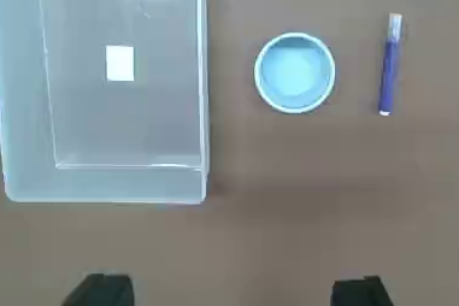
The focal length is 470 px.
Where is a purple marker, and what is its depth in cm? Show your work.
Location: (389, 66)
Edge pixels: (383, 115), (397, 13)
Apparent size = √((397 − 383)² + (115 − 13)²) = 103 px
Real size ≈ 13.2 cm
Distance from the camera = focal length × real size ÷ apparent size = 470 × 13.2 ÷ 103 = 60.2 cm
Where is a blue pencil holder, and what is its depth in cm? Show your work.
Location: (295, 72)
Edge pixels: (253, 73), (335, 73)
Apparent size = 335 − 253 = 82 px
Real size ≈ 10.2 cm
Distance from the camera = focal length × real size ÷ apparent size = 470 × 10.2 ÷ 82 = 58.5 cm
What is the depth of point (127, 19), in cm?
60.1
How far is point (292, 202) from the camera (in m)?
0.660
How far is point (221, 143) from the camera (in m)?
0.640
